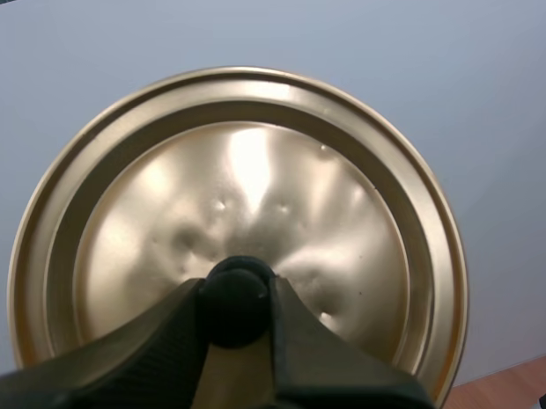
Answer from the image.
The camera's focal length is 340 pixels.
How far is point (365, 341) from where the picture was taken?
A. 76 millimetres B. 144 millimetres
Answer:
B. 144 millimetres
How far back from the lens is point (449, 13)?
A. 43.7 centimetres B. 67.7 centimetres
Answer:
A. 43.7 centimetres
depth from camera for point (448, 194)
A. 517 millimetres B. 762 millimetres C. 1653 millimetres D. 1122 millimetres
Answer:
A. 517 millimetres
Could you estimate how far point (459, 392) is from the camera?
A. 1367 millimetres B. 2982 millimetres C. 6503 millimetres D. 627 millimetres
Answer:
D. 627 millimetres
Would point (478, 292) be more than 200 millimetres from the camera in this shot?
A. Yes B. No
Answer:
A. Yes
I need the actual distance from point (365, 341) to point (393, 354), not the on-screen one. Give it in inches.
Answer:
0.5 inches
